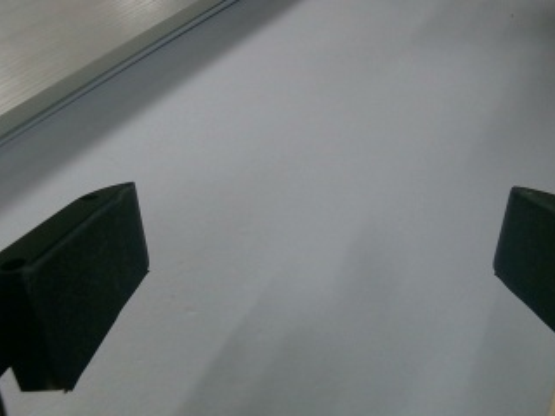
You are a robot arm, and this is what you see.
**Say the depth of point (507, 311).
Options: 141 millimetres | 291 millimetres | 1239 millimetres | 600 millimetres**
141 millimetres

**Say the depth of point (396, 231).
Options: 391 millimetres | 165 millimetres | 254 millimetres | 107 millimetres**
165 millimetres

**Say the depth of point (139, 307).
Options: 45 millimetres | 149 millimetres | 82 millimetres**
149 millimetres

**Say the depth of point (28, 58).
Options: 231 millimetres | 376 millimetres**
231 millimetres

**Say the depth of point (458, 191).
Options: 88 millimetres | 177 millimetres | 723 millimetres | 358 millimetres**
177 millimetres

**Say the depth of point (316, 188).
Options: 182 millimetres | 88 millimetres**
182 millimetres

